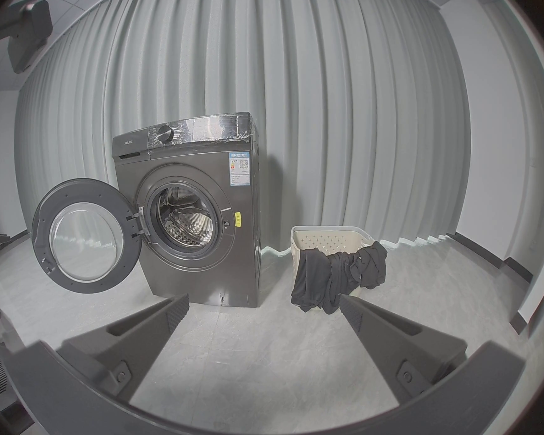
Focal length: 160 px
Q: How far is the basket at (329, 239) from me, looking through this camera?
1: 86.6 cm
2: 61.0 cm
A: 1
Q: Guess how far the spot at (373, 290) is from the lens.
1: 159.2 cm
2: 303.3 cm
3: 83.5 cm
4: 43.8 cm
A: 3
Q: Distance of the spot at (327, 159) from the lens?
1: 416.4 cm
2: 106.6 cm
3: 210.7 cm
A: 2
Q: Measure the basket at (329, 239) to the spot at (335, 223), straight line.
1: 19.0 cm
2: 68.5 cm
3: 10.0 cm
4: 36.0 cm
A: 4
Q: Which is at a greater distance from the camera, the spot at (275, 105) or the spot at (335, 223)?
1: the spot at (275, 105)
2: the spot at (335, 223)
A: 2
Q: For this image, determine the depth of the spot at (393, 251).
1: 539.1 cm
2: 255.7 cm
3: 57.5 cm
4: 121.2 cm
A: 4
